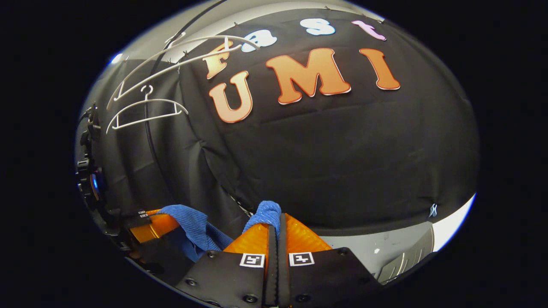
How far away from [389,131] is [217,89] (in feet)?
3.47

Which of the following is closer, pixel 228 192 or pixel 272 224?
pixel 272 224

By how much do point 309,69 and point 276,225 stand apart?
0.73 meters

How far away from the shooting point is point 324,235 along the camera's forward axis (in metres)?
0.98

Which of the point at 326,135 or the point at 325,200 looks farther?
the point at 325,200

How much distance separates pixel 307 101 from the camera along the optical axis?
1.989 ft

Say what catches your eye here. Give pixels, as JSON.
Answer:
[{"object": "ceiling lamp", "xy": [117, 59]}]

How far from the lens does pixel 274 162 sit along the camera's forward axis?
79.9cm

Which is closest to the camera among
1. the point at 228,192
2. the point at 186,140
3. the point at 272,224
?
the point at 272,224

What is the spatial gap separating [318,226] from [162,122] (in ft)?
4.90

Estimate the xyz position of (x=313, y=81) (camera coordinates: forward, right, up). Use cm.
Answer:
(55.4, 19.0, 42.5)

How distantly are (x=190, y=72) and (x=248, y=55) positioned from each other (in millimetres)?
603

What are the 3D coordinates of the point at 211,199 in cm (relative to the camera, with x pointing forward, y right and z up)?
(91.0, -47.9, -36.1)

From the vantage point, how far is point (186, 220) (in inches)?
5.67

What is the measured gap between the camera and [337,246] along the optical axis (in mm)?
834

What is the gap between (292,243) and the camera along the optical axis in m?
0.09

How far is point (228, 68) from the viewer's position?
667 millimetres

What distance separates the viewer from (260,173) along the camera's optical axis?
0.87m
